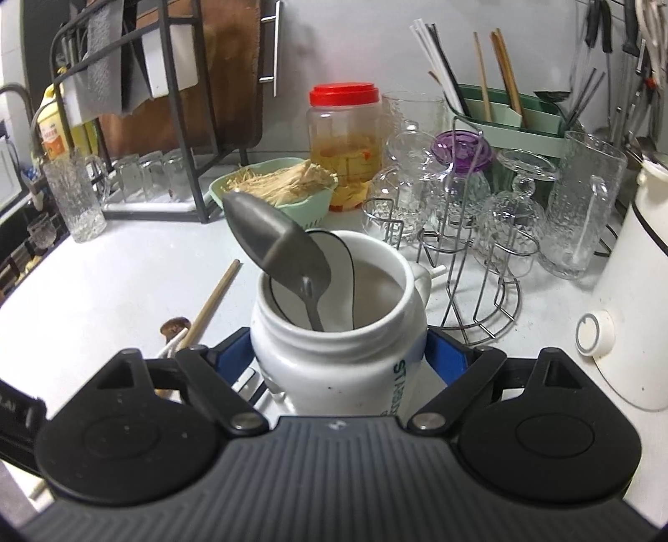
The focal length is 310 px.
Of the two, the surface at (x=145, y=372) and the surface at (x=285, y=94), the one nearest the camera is the surface at (x=145, y=372).
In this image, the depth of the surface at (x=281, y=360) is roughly 4 inches.
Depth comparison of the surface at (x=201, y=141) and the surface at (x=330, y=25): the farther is the surface at (x=201, y=141).
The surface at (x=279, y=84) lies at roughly 17 inches from the camera.
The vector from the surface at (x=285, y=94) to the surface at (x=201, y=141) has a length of 6 inches.
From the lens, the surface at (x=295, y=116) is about 18 inches away.
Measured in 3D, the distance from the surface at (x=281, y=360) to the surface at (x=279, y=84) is 18 inches.
